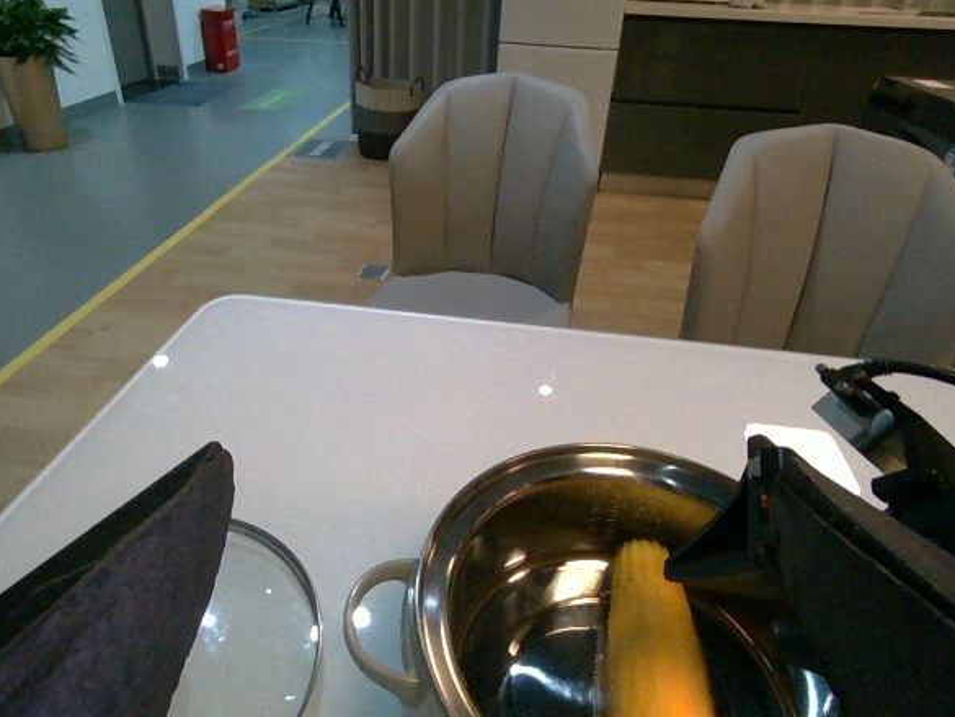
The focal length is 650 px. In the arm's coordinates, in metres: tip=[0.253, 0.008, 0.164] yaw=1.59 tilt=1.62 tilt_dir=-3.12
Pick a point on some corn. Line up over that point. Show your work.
Corn: pixel (653, 637)
Going straight down, the gripper lands: below the image
Error right in the image ≈ 0.117 m
Error up in the image ≈ 0.161 m
Image right, in the arm's axes = (cos(yaw), sin(yaw)) = (cos(1.59), sin(1.59)) = (-0.019, 1.000)
Image up, in the arm's axes = (-sin(yaw), cos(yaw)) = (-1.000, -0.019)
Move = error right × image right + error up × image up = 0.117 × (-0.019, 1.000) + 0.161 × (-1.000, -0.019) = (-0.163, 0.114) m
Goal = tip + move = (0.253, 0.008) + (-0.163, 0.114) = (0.090, 0.122) m
Length of the move = √((-0.163)² + 0.114²) = 0.199 m
Already lined up (within 0.02 m)? 0.199 ≥ 0.02, so no
